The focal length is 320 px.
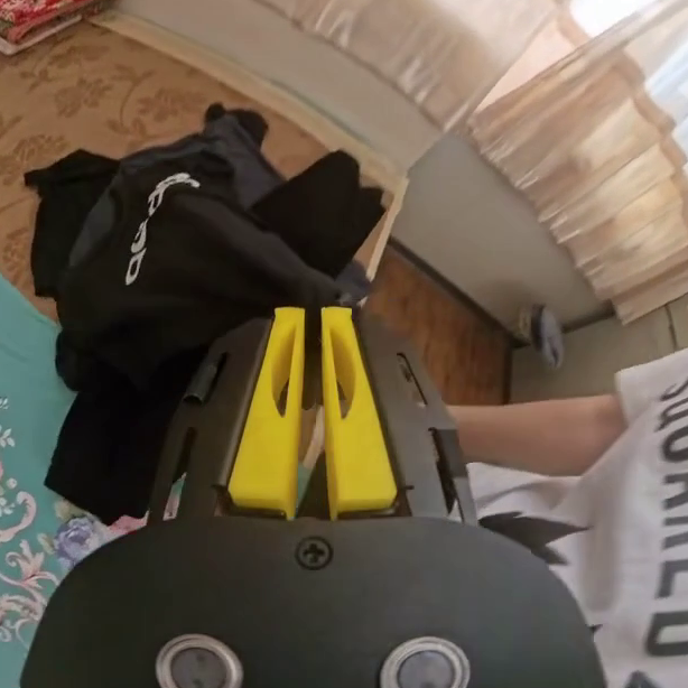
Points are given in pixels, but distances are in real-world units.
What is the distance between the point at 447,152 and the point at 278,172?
691 mm

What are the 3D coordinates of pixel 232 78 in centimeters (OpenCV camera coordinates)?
(-38.1, -92.2, 81.0)

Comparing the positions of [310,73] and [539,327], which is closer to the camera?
[310,73]

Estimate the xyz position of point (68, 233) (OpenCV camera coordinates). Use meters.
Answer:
(-0.584, -0.220, 0.481)

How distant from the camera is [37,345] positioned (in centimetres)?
41.6

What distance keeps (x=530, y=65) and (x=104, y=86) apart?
4.420 feet

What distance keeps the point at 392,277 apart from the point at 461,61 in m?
1.057

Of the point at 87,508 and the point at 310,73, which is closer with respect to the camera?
the point at 87,508

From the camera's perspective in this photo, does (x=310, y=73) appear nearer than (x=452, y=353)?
Yes

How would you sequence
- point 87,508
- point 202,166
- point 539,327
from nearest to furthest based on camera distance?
point 87,508
point 202,166
point 539,327

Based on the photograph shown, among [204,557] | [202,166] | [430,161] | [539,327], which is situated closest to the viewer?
[204,557]

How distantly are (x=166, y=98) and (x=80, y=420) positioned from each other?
3.005 feet

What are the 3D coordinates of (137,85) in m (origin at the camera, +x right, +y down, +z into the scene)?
(-0.625, -0.775, 0.616)

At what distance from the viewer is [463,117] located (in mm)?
876

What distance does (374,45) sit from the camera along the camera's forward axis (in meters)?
0.723

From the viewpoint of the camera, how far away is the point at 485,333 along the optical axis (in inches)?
77.69

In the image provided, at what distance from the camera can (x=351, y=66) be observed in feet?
2.633

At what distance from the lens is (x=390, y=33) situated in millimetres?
676

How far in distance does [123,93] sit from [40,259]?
58.9 centimetres

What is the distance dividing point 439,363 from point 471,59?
138.1 cm

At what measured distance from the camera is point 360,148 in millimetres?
1036

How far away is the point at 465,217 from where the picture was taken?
131.8 cm

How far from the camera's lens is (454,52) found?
26.96 inches
